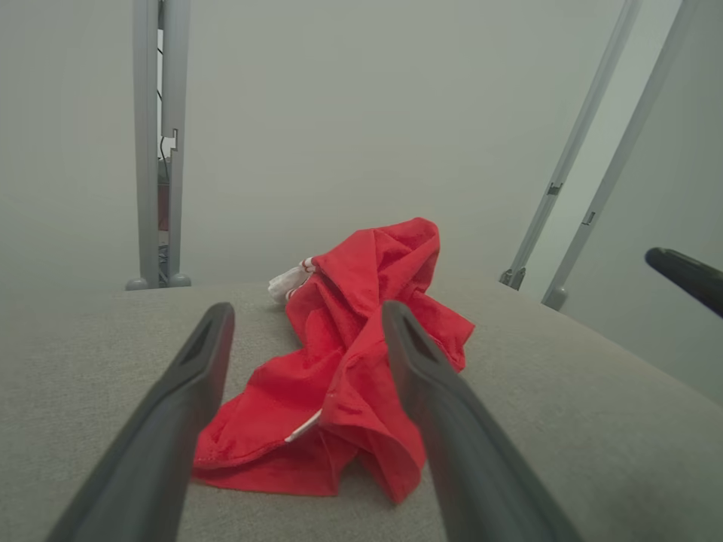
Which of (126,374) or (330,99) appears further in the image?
(330,99)

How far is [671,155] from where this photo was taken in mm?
864

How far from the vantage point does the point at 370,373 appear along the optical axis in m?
0.207

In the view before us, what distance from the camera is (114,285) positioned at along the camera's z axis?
59.3 cm

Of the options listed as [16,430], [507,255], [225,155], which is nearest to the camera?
[16,430]

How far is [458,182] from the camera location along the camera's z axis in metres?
0.932

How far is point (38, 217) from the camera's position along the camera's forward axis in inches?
19.19

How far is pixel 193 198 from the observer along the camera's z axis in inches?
24.29

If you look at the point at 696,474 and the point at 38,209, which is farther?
the point at 38,209

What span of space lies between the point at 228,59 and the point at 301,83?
12.8 centimetres

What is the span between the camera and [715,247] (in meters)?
0.788

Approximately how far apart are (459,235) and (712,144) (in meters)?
0.525

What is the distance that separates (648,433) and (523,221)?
33.72 inches

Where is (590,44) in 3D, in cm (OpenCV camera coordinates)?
(54.5, -54.3, 94.7)

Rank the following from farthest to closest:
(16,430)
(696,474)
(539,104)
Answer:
(539,104)
(696,474)
(16,430)

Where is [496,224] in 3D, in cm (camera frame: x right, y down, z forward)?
(37.0, -12.8, 108.4)

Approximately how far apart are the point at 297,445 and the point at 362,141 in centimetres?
63.9

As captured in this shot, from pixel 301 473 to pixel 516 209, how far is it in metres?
1.042

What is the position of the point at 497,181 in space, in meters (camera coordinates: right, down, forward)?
(0.343, -0.229, 1.000)

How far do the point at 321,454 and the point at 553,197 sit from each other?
109.0 centimetres

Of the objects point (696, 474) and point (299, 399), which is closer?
point (299, 399)

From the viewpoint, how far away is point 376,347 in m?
0.215

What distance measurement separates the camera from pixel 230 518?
17.8 cm
